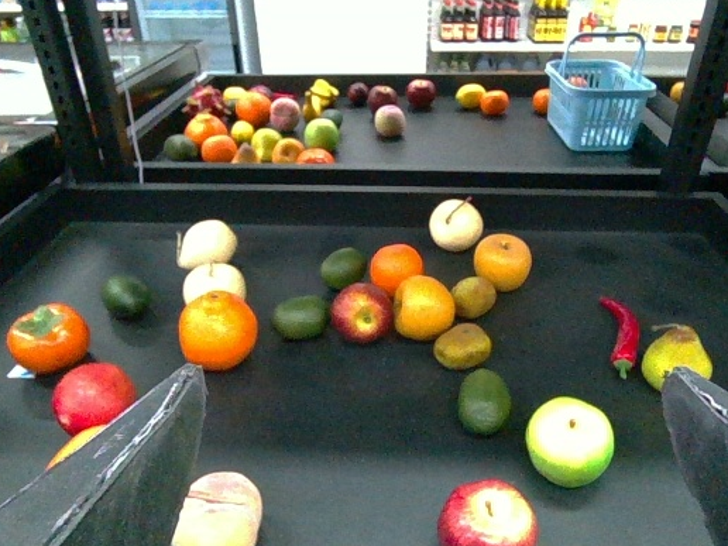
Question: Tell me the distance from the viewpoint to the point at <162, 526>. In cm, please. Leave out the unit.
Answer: 9.2

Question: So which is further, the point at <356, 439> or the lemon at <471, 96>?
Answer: lemon at <471, 96>

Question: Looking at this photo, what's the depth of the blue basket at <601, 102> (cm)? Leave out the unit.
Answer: 131.0

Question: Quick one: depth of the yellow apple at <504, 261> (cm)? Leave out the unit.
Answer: 84.6

